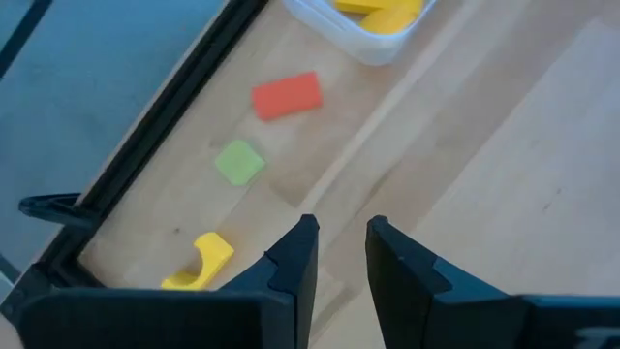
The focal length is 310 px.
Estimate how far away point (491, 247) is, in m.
0.27
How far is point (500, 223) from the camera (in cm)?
27.0
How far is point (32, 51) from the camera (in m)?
1.10
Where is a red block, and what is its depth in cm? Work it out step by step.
Location: (287, 96)
Endpoints: (254, 105), (319, 88)
Apparent size = √((319 - 254)² + (105 - 88)²) = 67 px
Physical size ≈ 6.2 cm
Depth = focal length · physical size / apparent size = 310 · 6.2 / 67 = 28.7 cm
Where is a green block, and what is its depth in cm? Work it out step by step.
Location: (239, 163)
Endpoints: (224, 149), (252, 177)
Apparent size = √((252 - 224)² + (177 - 149)²) = 40 px
Physical size ≈ 3.9 cm
Depth = focal length · physical size / apparent size = 310 · 3.9 / 40 = 30.2 cm
